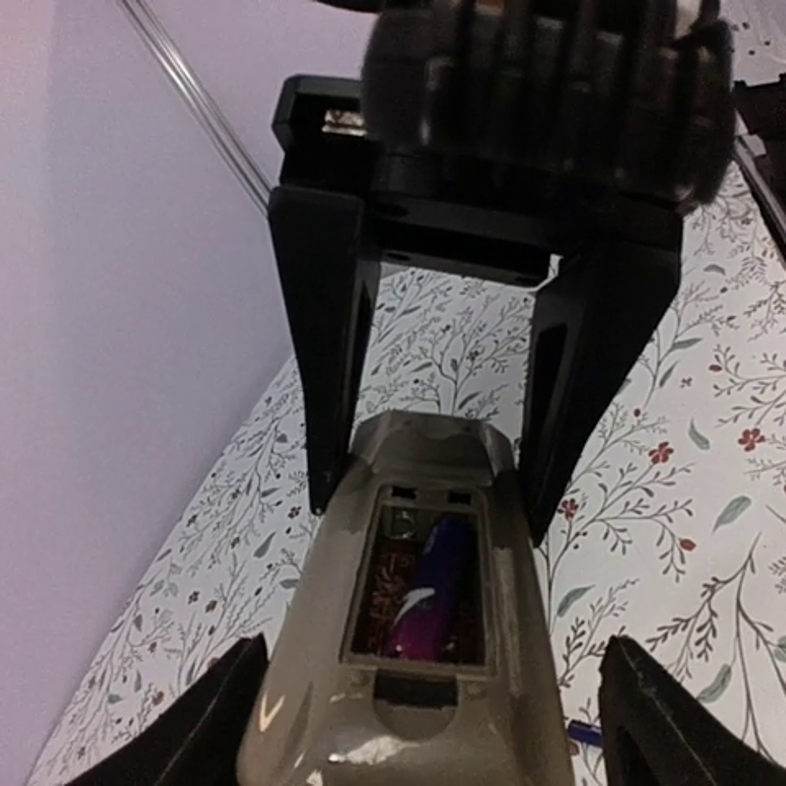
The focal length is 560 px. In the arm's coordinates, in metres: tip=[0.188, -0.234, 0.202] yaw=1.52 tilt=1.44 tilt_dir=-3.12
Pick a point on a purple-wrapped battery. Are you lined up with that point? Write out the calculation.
Purple-wrapped battery: pixel (423, 623)
Going straight down, the gripper lands at: (436, 668)
Offset right in the image ≈ 0.005 m, ignoring height (the point only appears left of the landing spot because of the viewpoint)
Offset up in the image ≈ 0.002 m
Image right, in the arm's axes = (cos(yaw), sin(yaw)) = (cos(1.52), sin(1.52)) = (0.051, 0.999)
Image up, in the arm's axes = (-sin(yaw), cos(yaw)) = (-0.999, 0.051)
Move = offset right * image right + offset up * image up = 0.005 * (0.051, 0.999) + 0.002 * (-0.999, 0.051) = (-0.002, 0.005) m
New position = tip + move = (0.188, -0.234) + (-0.002, 0.005) = (0.186, -0.229) m
Distance to move = sqrt((-0.002)^2 + 0.005^2) = 0.005 m
Lined up (within 0.02 m)? 0.005 < 0.02, so yes
